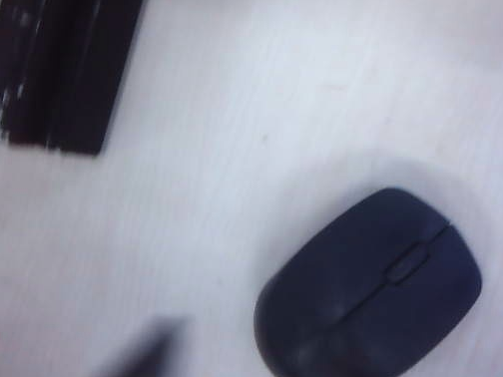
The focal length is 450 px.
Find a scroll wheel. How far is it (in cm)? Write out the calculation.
Location: (415, 257)
Edge pixels: (388, 280), (427, 247)
Size in the image = sqrt((427 - 388)**2 + (280 - 247)**2) = 51 px
True size ~ 1.9 cm
Depth = focal length * true size / size in the image = 450 * 1.9 / 51 = 16.8 cm
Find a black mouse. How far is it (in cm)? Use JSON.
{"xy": [384, 282], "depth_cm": 16.9}
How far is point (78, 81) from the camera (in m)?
0.217
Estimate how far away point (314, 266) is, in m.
0.183
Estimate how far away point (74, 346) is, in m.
0.239
